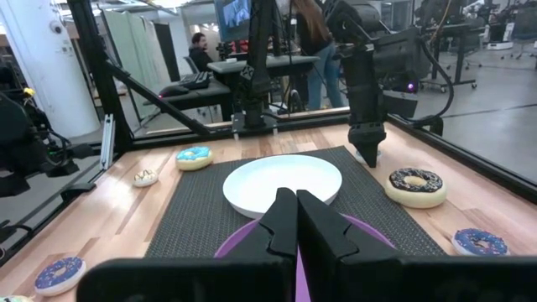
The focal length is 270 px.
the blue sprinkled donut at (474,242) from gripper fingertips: 0.30 m
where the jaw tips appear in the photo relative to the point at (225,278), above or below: above
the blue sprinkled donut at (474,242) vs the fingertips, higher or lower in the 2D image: lower
